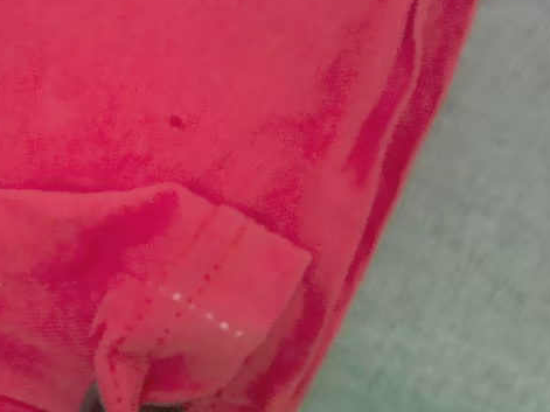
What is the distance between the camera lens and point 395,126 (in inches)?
4.52

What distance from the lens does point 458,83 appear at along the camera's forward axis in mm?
126

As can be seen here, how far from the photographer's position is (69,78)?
10.8 centimetres

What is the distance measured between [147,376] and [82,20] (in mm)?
71

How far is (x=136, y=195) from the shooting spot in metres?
0.097

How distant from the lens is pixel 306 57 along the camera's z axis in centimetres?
11.5

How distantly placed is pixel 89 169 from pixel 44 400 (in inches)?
1.69

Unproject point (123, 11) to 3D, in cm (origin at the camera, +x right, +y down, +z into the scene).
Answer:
(-2.9, -3.8, 11.3)

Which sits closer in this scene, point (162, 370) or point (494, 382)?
point (162, 370)

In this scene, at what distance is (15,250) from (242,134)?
4.6 cm

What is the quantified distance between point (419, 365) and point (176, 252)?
4.9 cm

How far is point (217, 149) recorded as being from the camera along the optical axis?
108 mm

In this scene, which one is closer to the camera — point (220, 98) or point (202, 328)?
point (202, 328)

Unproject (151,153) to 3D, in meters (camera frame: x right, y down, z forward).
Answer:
(-0.022, -0.010, 0.106)

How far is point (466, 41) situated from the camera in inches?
5.09

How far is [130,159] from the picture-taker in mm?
105

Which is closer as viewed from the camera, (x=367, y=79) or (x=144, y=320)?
(x=144, y=320)

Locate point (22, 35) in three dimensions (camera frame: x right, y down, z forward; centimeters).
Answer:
(-4.9, -3.4, 10.9)

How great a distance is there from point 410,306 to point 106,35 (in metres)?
0.076

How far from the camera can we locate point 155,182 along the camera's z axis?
104 millimetres
